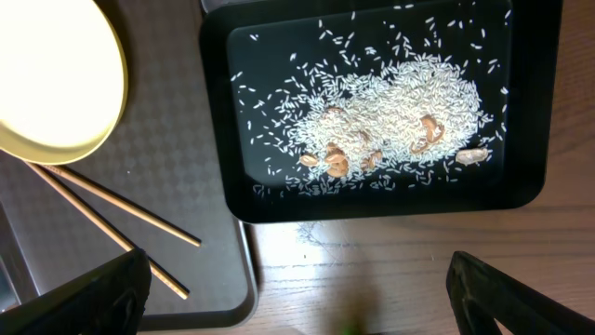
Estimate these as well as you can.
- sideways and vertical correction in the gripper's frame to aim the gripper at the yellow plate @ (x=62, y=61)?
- left by 231 millimetres and up by 42 millimetres
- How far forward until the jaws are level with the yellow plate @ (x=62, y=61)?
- 238 millimetres
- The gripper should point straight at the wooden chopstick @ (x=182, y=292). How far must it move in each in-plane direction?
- left by 132 millimetres and down by 209 millimetres
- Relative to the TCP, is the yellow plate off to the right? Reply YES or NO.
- NO
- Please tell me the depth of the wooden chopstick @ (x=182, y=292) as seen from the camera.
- 351 millimetres
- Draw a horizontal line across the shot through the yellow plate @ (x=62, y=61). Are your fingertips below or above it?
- below
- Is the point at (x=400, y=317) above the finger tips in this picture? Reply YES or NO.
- NO
